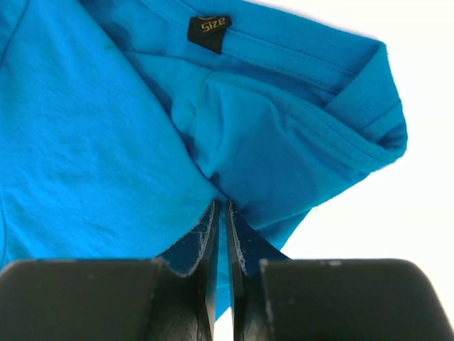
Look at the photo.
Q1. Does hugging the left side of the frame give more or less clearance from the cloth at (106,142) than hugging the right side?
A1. Less.

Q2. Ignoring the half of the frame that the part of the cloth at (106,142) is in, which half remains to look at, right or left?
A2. Right.

